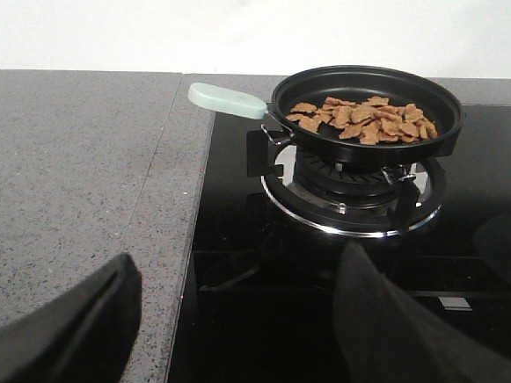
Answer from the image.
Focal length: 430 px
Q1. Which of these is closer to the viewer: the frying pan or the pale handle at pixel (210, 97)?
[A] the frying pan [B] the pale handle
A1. B

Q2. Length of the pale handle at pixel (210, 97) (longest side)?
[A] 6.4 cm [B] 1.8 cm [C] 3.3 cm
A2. A

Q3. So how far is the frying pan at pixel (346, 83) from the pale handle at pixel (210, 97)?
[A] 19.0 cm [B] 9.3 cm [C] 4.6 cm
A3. A

